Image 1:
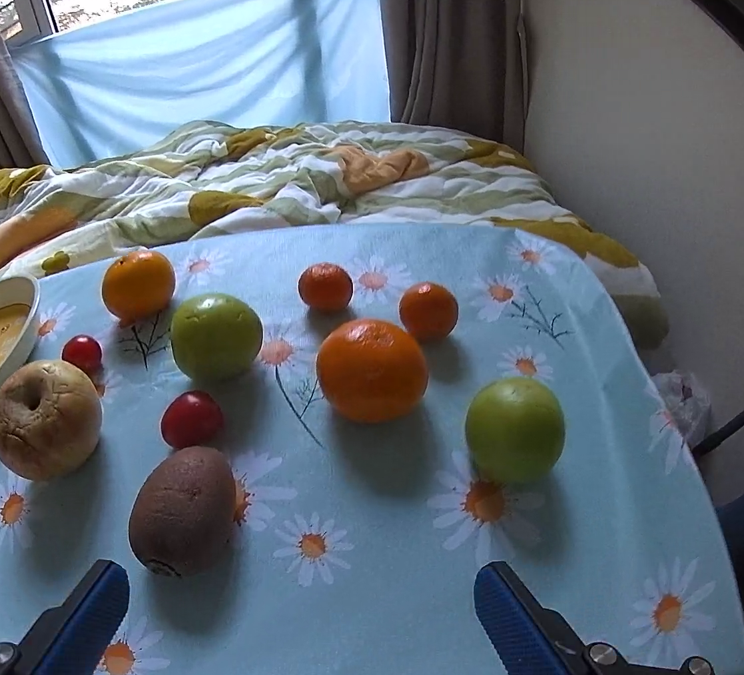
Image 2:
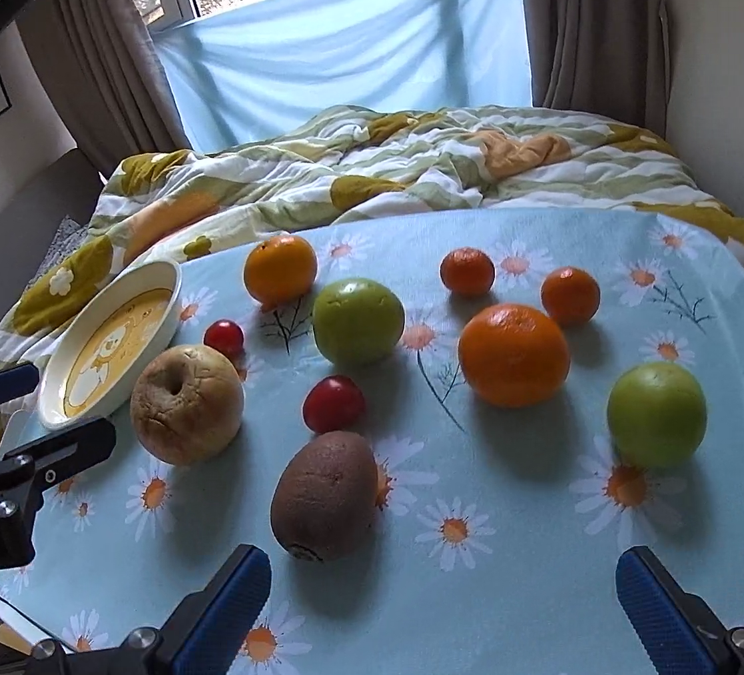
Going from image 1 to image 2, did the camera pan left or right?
left
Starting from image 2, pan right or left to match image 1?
right
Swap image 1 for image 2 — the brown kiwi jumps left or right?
right
